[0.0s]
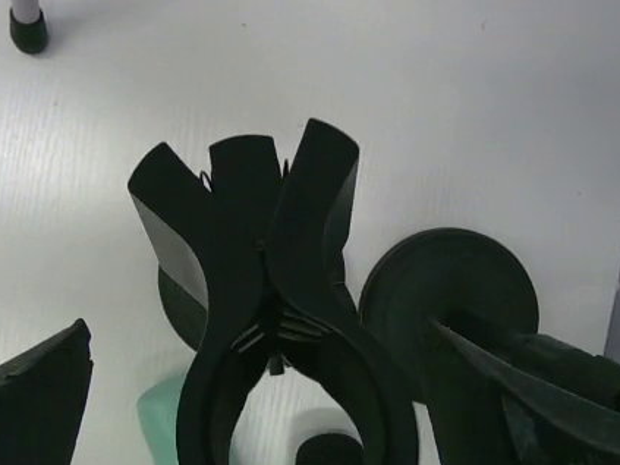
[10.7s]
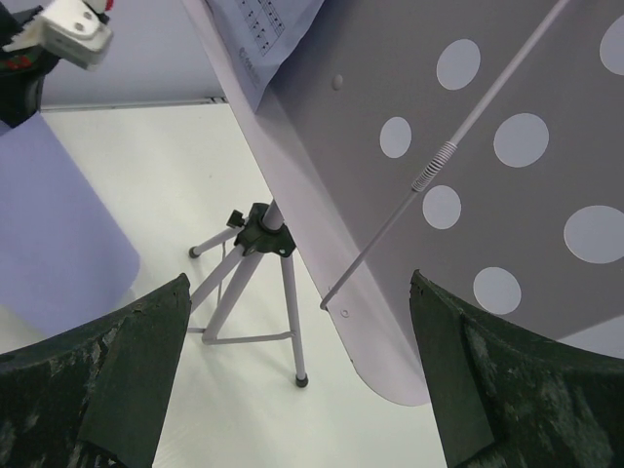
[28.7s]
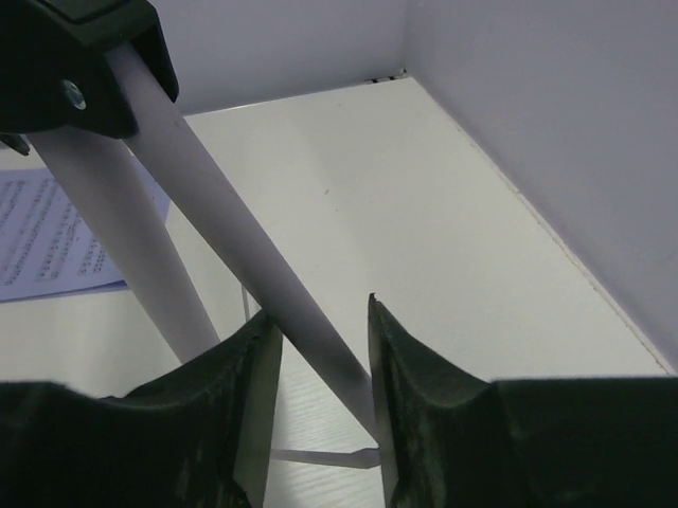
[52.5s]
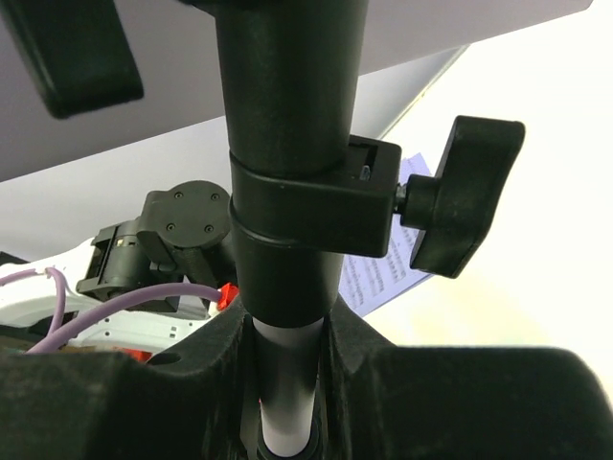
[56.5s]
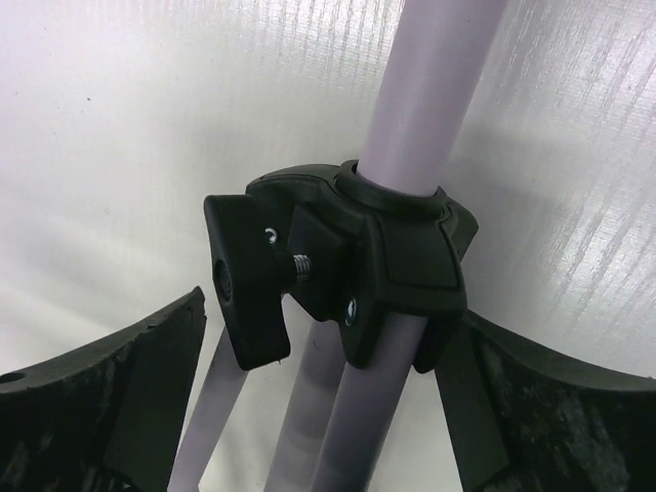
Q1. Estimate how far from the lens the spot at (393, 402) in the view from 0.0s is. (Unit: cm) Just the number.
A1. 11.3

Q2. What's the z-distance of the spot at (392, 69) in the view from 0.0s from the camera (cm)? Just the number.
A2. 35.2

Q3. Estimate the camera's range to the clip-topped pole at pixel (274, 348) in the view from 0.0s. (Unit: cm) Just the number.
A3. 13.3

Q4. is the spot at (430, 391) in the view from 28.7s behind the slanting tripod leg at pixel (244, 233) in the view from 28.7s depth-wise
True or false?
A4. false

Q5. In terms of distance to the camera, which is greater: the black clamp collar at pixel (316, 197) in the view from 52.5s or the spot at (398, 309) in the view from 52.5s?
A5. spot at (398, 309) in the view from 52.5s

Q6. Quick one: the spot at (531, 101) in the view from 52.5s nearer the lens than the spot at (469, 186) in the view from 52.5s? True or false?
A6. false

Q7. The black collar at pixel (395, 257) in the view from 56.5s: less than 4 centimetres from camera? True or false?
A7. false

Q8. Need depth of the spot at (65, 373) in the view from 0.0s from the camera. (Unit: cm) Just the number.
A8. 12.5

